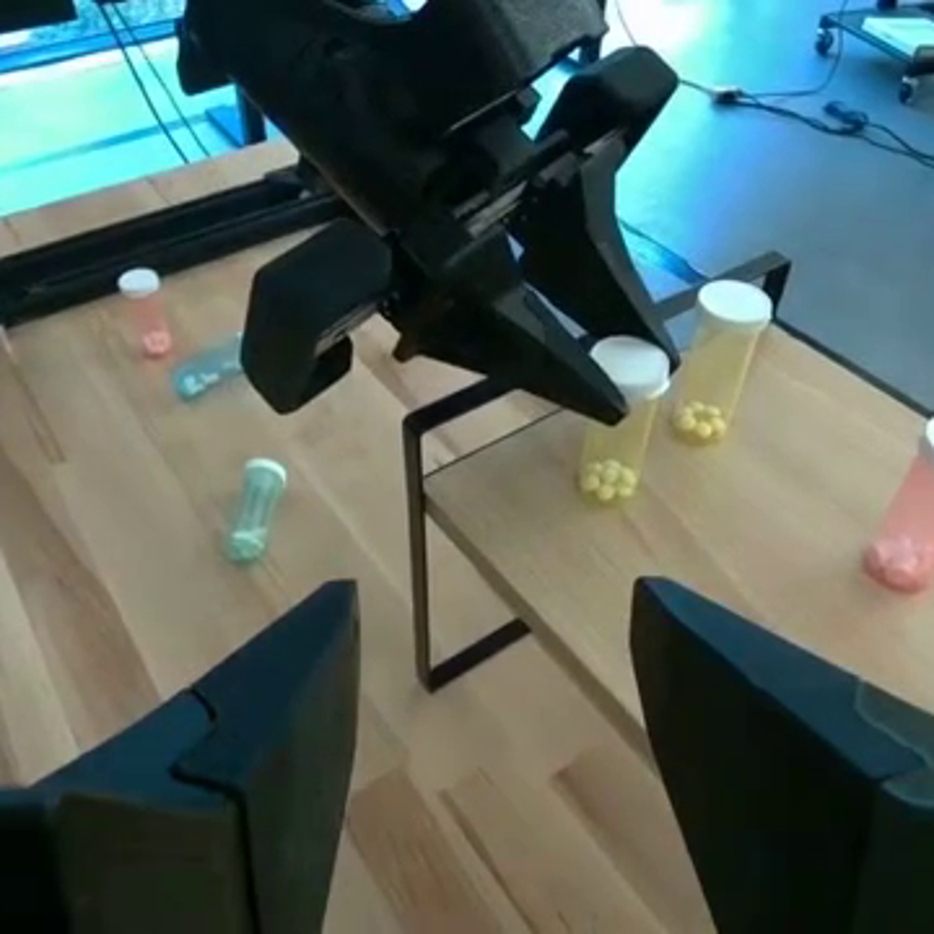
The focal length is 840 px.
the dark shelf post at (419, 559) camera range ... 352 millimetres
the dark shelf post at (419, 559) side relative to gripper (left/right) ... left
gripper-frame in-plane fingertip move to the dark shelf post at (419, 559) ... 16 millimetres left, then 104 millimetres down
